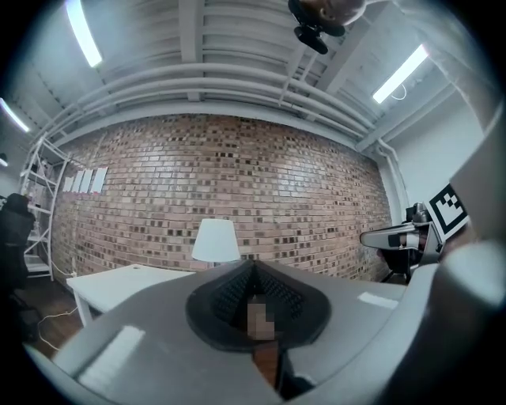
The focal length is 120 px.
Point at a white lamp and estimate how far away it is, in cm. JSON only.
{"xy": [217, 242], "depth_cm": 44.8}
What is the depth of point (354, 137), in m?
1.74
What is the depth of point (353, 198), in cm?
132.9
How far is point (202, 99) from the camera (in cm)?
126.6
